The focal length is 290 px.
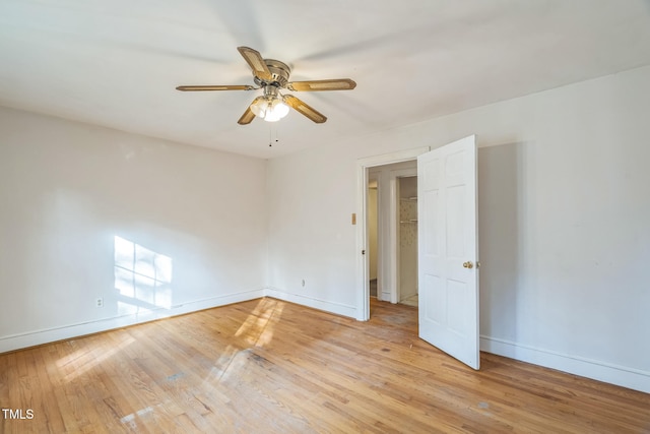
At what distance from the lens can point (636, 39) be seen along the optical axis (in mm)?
1901

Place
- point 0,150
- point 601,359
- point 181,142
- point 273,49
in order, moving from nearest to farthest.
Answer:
point 273,49 → point 601,359 → point 0,150 → point 181,142

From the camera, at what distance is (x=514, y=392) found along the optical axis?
2.24 meters

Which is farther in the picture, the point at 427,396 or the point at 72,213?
the point at 72,213

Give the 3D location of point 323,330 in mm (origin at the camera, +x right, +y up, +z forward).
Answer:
(-19, -1393, 3592)

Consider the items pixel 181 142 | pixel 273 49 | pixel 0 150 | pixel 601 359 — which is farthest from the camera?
pixel 181 142

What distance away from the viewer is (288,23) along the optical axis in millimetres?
1726

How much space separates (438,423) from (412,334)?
1553mm

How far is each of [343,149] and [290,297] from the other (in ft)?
8.33

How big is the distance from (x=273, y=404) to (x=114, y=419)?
1.06 meters

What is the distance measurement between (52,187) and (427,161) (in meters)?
4.15

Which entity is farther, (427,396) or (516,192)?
(516,192)

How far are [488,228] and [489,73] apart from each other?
4.70 ft

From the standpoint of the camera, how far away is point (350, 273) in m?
4.08

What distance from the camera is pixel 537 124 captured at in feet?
8.79

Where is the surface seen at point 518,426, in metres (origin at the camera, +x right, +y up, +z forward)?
(1.24, -1.34, 1.87)

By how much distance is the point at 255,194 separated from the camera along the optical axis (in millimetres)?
5215

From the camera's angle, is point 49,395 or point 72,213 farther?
point 72,213

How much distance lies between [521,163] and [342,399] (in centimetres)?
260

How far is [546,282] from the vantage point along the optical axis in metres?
2.63

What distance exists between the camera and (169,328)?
3.68 m

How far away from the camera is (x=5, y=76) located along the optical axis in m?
2.35

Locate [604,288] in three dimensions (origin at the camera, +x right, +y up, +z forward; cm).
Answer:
(227, -58, 238)
